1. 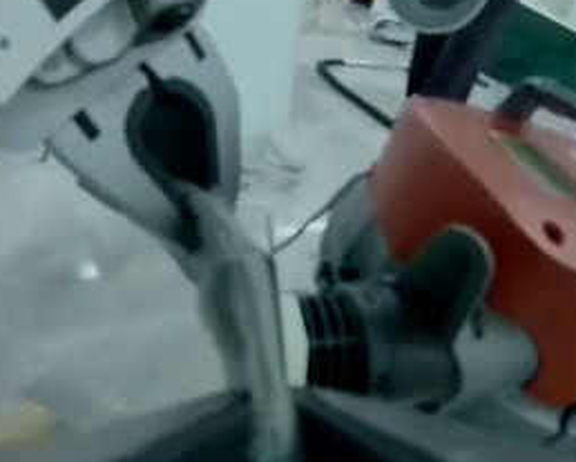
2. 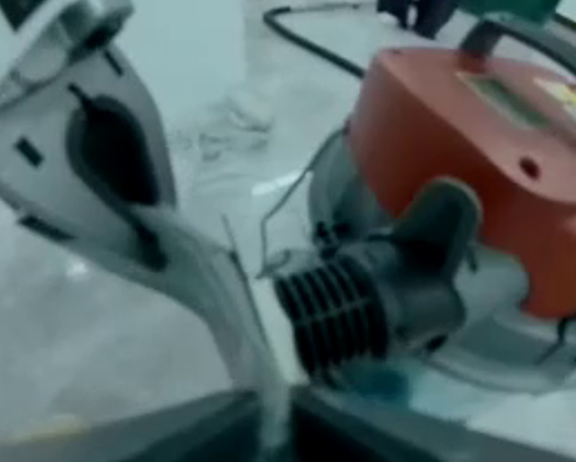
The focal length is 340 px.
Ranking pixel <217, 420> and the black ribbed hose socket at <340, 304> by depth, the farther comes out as the black ribbed hose socket at <340, 304>.
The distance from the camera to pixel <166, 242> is 165mm.
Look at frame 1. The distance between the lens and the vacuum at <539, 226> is 120mm.
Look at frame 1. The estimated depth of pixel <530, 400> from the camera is 139mm.
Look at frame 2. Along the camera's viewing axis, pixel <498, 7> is 1666mm out.
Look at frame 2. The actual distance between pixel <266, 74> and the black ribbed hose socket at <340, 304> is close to 1111mm.
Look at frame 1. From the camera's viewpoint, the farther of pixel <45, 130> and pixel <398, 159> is pixel <398, 159>.
